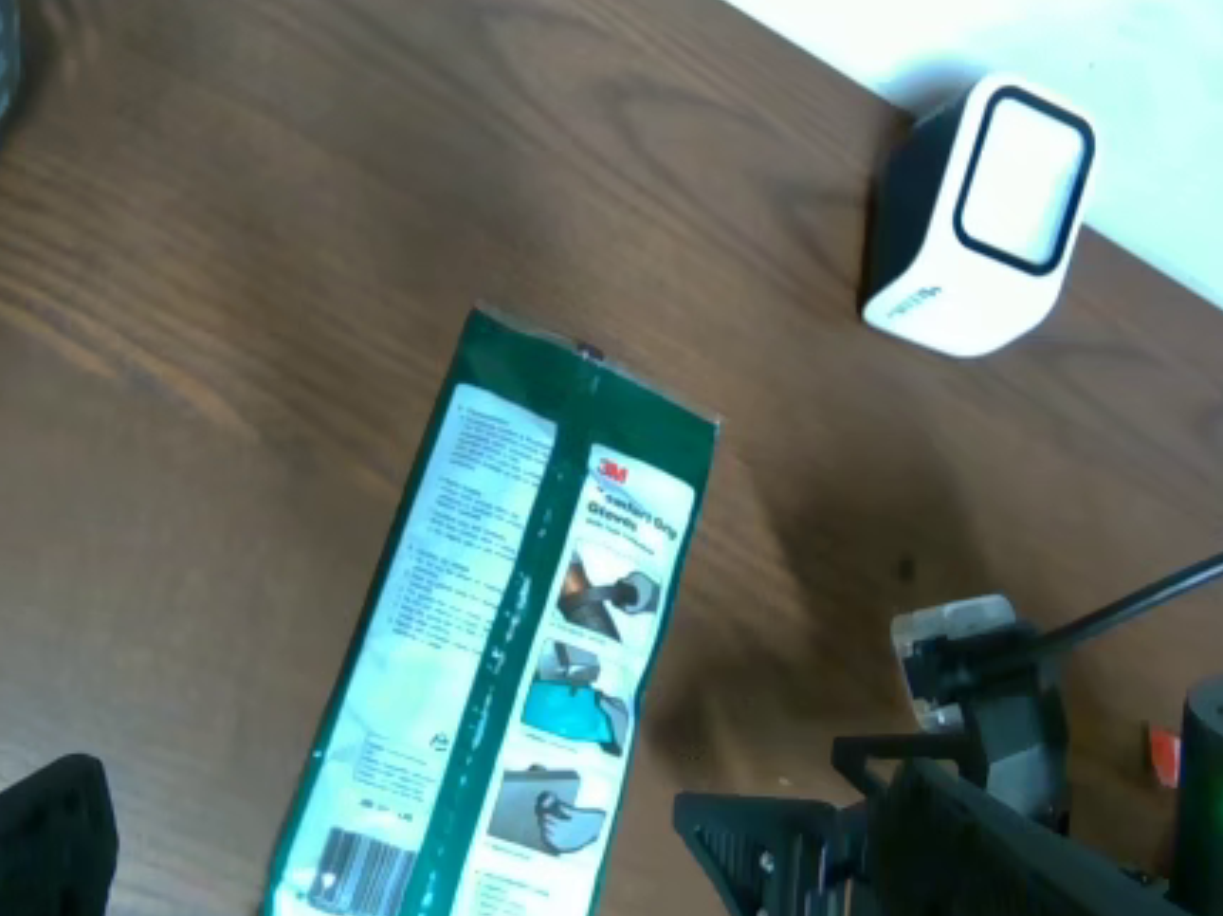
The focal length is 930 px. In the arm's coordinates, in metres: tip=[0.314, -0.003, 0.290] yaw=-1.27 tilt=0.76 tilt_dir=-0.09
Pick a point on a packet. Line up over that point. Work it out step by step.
Packet: at (445, 840)
Going straight down, the gripper lands at: (227, 726)
Error right in the image ≈ 0.087 m
Error up in the image ≈ -0.044 m
Image right, in the arm's axes = (cos(yaw), sin(yaw)) = (cos(-1.27), sin(-1.27)) = (0.296, -0.955)
Image up, in the arm's axes = (-sin(yaw), cos(yaw)) = (0.955, 0.296)
Move = error right × image right + error up × image up = 0.087 × (0.296, -0.955) + (-0.044) × (0.955, 0.296) = (-0.016, -0.096) m
New position = tip + move = (0.314, -0.003) + (-0.016, -0.096) = (0.298, -0.099) m
Distance to move = √((-0.016)² + (-0.096)²) = 0.097 m
Lined up already (within 0.02 m)? 0.097 ≥ 0.02, so no
